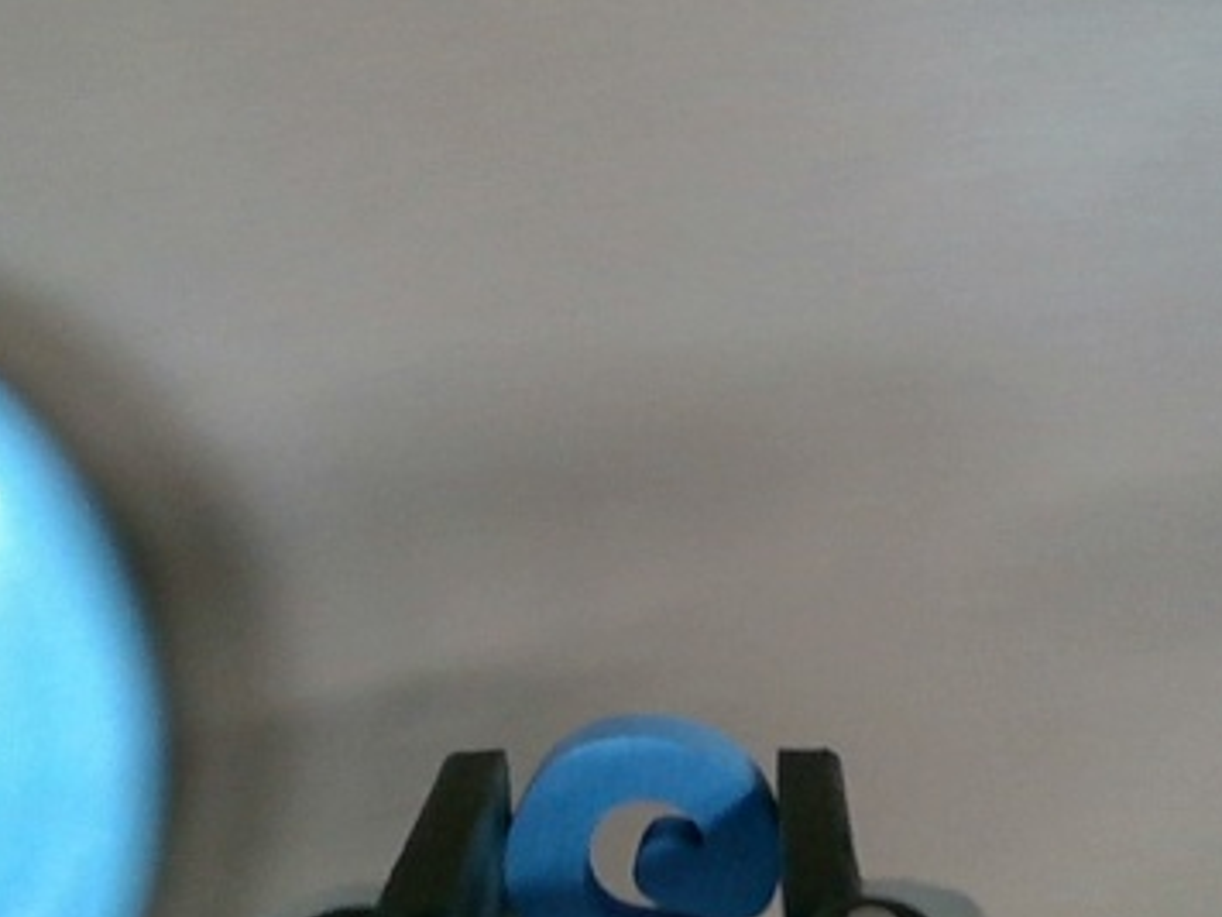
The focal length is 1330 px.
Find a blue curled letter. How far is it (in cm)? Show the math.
Pixel: (708, 860)
Endpoints: (525, 794), (761, 912)
Apparent size = √((761 - 525)² + (912 - 794)²) = 264 px
Actual size ≈ 2.9 cm
Depth = focal length · actual size / apparent size = 1330 · 2.9 / 264 = 14.6 cm
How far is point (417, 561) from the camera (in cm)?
27.3
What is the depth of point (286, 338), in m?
0.273
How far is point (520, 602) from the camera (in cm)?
27.1
